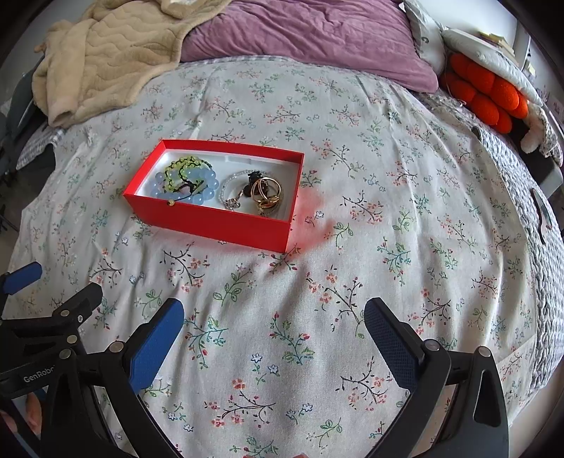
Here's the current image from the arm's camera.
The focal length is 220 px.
i need the depth for the spot at x=421, y=233
23.4 cm.
Locate a bed and estimate the distance from the camera (cm).
x=352, y=246, 22.0 cm
